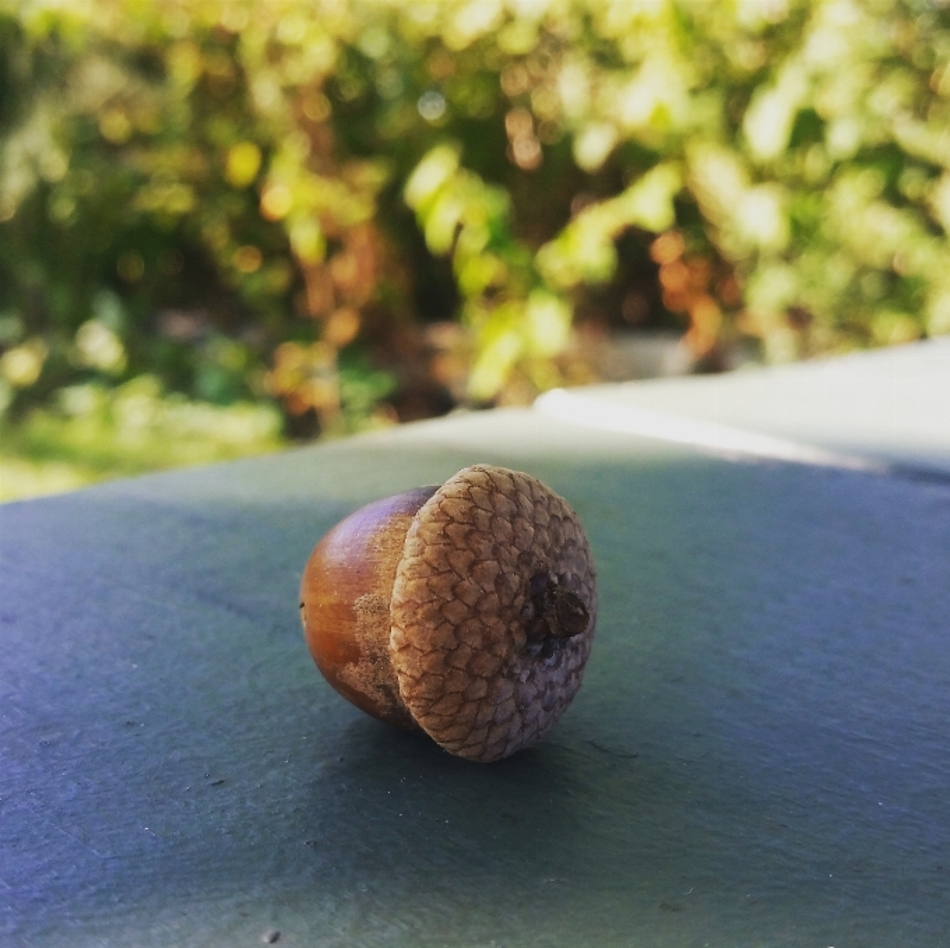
Q1. What's the minimum gripper opening that fits around the acorn? Report lengths in millimetres. Just the number.
A1. 19

